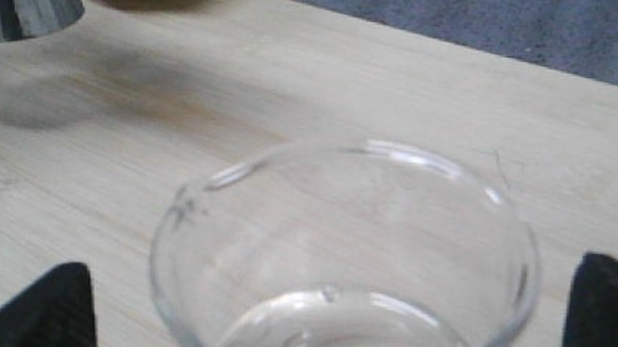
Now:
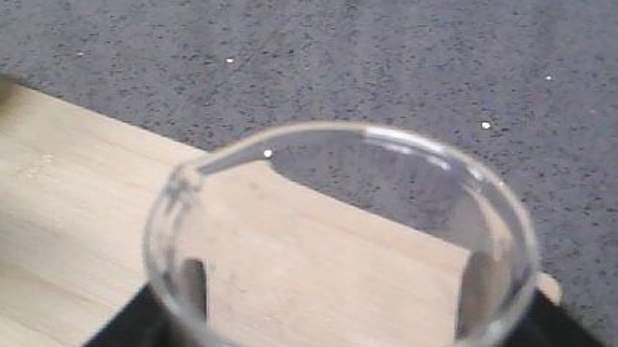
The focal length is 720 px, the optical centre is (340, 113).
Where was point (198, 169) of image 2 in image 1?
moved
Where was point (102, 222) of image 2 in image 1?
[338, 92]
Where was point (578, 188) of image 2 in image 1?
out of view
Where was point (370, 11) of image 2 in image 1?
out of view
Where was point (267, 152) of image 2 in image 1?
moved
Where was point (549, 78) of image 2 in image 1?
out of view
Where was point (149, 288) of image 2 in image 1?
on the gripper
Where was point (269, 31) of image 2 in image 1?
out of view
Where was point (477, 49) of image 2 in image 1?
out of view
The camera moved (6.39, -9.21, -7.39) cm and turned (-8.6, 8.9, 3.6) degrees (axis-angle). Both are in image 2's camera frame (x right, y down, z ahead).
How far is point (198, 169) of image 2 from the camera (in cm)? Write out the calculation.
In image 1: it moved, so can't triangulate
Estimated depth ≈ 9.8 cm
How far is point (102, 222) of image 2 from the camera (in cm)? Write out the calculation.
In image 1: (338, 92)
Lens distortion: small
Without the rotation = (338, 92) rotated by (8.6, -8.9, -3.6) degrees = (219, -15)
Shift in y = -15 - 222 = -237 px
Pixels from centre = -15 - 113 = -128 px
Depth = (focal length * move down - pixels from centre * move ahead) / shift = (720 * (-9.21) - (-128) * (-7.39)) / (-237) = (-6631.2 - 945.92) / (-237) = -7577.12 / (-237) = 32.0 cm
